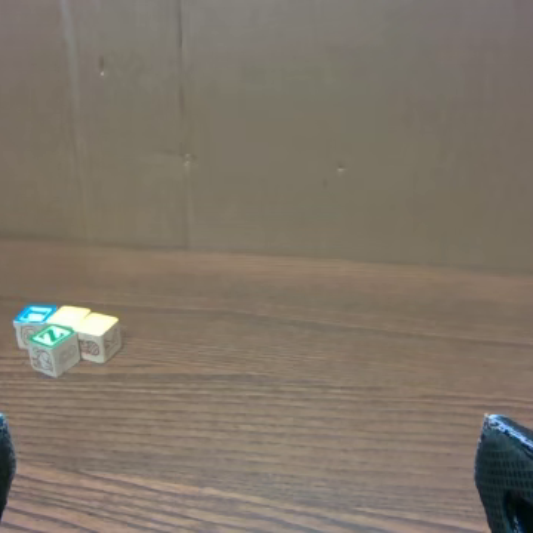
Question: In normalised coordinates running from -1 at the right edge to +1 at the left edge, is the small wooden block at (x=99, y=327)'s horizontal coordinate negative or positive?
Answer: positive

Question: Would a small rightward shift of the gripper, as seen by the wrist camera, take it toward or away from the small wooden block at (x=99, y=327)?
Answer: away from

